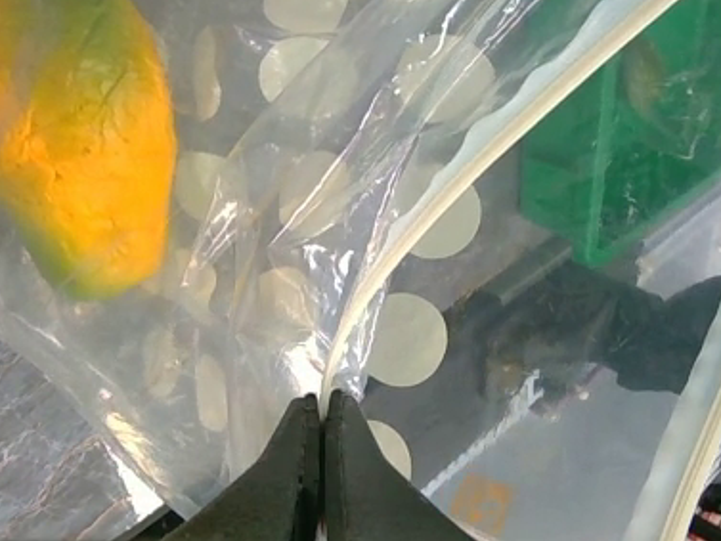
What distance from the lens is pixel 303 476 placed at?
0.340ft

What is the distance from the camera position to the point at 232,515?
0.289 ft

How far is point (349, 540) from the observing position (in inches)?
3.22

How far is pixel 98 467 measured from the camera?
329mm

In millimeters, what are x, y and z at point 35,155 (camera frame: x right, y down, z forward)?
(-94, -33, 215)

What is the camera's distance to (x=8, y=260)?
0.877ft

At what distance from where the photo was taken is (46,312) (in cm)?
28.5

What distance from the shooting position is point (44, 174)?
0.22m

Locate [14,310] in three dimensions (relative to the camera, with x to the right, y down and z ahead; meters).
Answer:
(-0.131, 0.015, 0.278)

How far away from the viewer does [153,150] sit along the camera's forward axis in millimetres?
231

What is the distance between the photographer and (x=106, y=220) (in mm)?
235

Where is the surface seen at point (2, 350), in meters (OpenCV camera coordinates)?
(-0.137, 0.031, 0.281)
